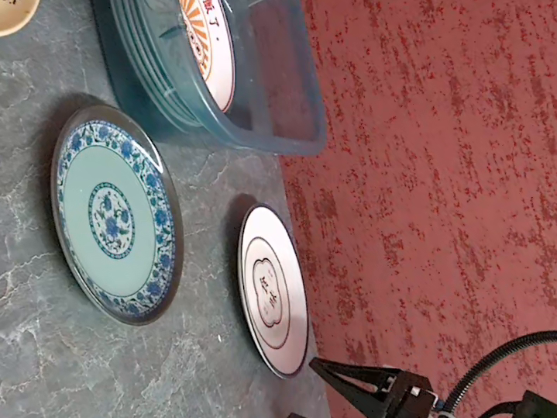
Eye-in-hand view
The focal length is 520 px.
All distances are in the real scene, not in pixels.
Quick check: how far is pixel (526, 221) from pixel (3, 252)? about 0.651 metres
How far back from the lens is pixel (501, 47)? about 0.762 metres
what is distance of pixel (211, 285) to the camera about 0.500 metres
0.51 metres: is pixel (438, 48) farther than that from the camera? yes
Tell me the distance between the camera and pixel (49, 196). about 0.316 metres
